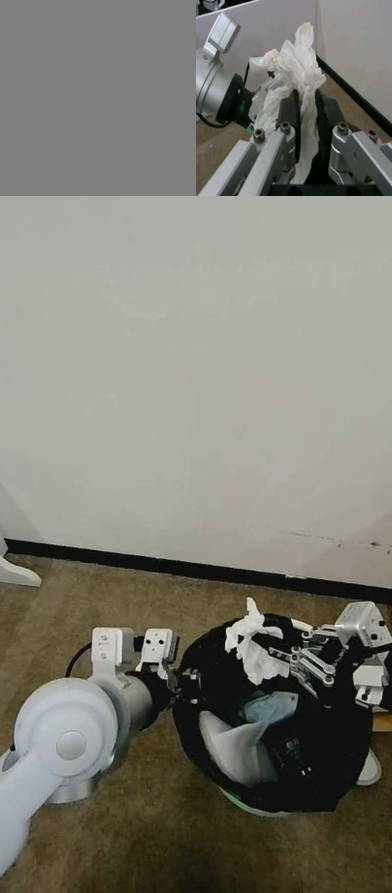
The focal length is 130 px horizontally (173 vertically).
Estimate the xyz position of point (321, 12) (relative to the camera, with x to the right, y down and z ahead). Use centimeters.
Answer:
(17.6, -40.6, 83.1)

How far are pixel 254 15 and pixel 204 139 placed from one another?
1.888 ft

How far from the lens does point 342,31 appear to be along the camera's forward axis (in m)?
0.73

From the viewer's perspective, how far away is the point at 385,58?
55.7cm

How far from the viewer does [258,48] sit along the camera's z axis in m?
0.80

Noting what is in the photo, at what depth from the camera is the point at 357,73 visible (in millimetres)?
727

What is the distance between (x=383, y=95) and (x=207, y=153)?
0.90 metres

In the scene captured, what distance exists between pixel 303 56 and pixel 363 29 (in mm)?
605

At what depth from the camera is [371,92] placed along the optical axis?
68.1 centimetres

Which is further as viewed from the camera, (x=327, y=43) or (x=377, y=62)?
(x=327, y=43)

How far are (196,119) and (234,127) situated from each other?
225mm

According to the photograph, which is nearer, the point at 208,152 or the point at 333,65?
the point at 208,152

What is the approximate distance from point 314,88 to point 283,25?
76.8cm

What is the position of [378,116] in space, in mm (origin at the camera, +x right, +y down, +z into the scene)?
(441, 73, 681)

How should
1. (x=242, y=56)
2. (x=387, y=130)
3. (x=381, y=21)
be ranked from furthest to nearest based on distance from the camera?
1. (x=242, y=56)
2. (x=387, y=130)
3. (x=381, y=21)

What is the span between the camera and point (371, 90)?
68.0 centimetres

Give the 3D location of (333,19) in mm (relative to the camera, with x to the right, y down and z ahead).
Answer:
(231, -339, 762)

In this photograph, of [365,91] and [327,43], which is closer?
[365,91]

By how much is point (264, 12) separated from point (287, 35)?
178mm

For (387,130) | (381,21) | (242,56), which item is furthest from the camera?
(242,56)

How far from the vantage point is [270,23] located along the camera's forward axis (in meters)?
0.78

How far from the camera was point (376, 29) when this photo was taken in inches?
21.81

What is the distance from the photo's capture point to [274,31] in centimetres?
80.7
